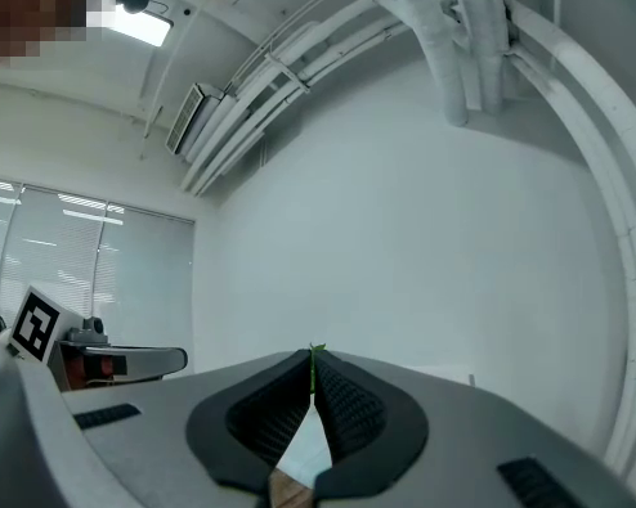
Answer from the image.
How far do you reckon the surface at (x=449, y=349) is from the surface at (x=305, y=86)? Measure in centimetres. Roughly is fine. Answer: 184 cm
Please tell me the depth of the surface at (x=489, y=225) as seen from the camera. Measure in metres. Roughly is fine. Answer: 0.67 m
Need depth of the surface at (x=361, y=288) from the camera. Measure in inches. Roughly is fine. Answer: 40 in
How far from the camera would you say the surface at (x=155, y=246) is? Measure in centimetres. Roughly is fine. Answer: 187 cm
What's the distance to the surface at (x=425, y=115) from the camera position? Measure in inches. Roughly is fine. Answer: 35 in
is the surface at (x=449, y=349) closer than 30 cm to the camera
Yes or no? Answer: No
